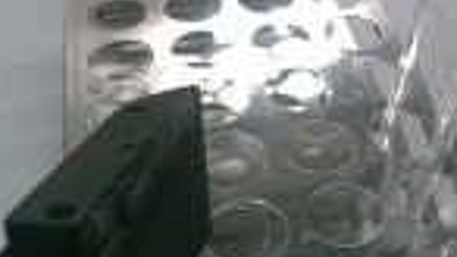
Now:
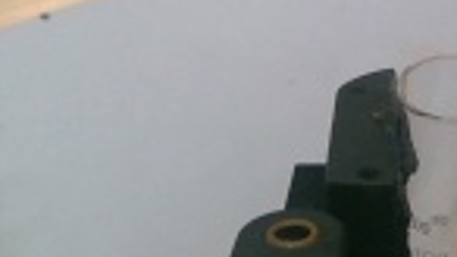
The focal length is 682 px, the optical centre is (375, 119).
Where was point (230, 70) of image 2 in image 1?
out of view
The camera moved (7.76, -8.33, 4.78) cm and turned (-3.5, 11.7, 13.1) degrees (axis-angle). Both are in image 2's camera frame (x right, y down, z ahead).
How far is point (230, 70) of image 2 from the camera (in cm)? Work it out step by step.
In image 1: out of view, so can't triangulate
Depth ≈ 34.9 cm
